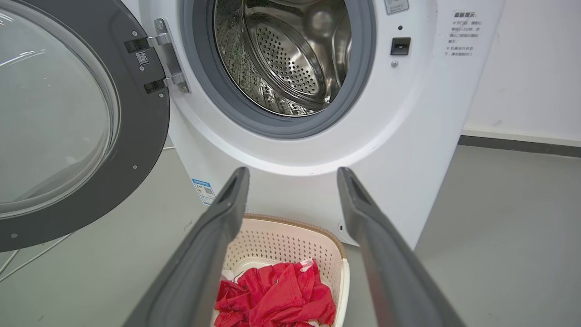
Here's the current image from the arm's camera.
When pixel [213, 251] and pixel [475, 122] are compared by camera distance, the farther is pixel [475, 122].
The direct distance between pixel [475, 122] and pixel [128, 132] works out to 42.1 inches.
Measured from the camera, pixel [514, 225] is 22.9 inches away.
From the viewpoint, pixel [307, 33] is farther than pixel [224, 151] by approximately 5.9 inches.
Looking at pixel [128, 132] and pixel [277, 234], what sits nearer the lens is pixel [128, 132].
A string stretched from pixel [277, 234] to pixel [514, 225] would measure 25.3 inches.
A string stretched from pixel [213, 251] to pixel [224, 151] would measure 18.8 inches.
